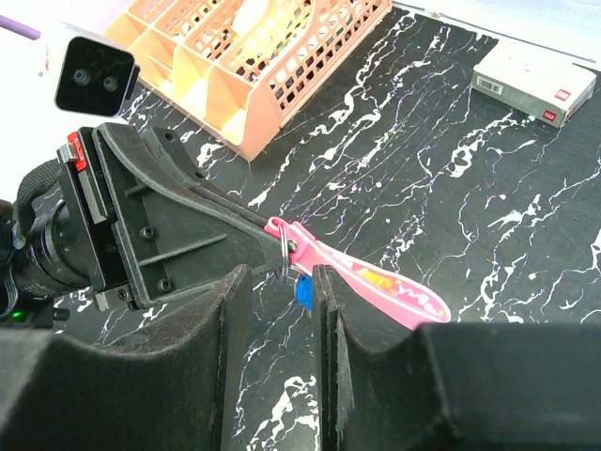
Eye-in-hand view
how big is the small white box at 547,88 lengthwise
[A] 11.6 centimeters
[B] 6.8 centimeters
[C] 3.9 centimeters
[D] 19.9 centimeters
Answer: A
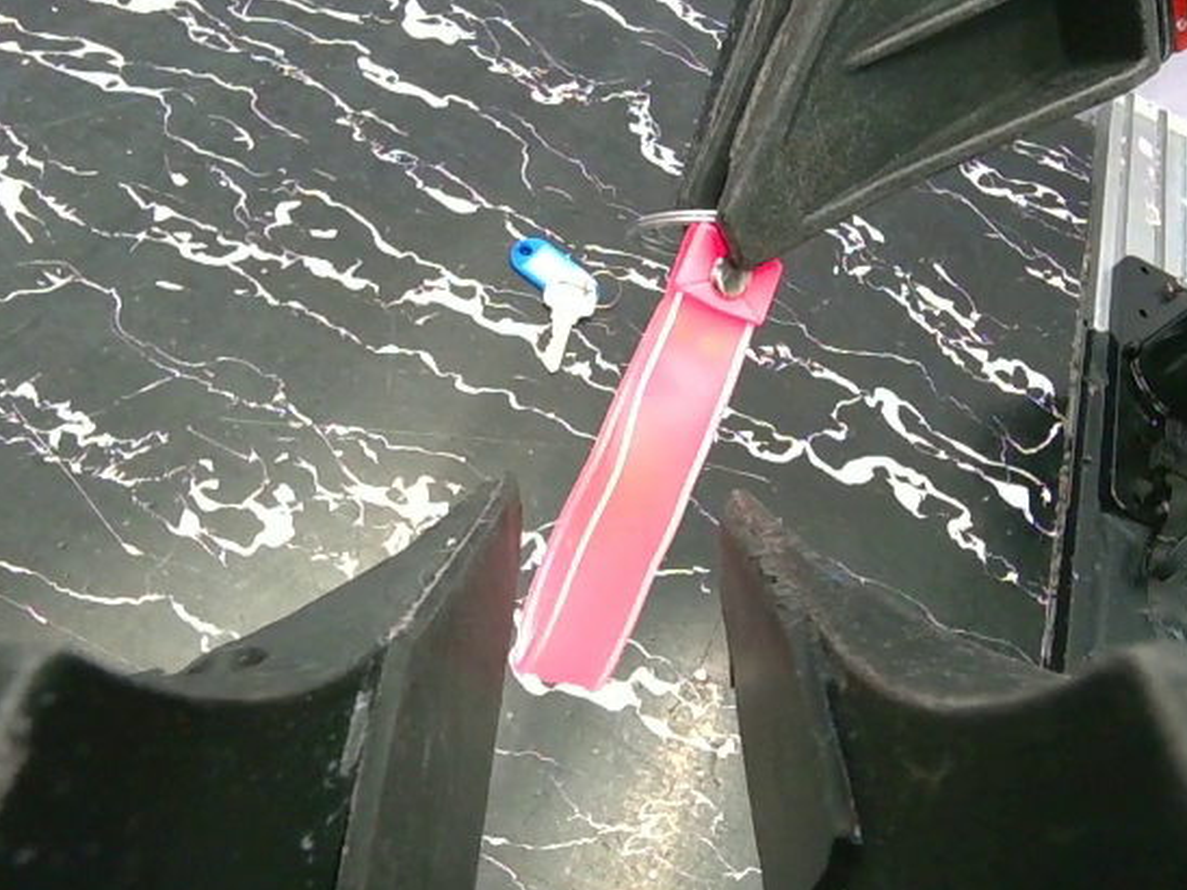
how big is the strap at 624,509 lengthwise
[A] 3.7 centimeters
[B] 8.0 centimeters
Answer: B
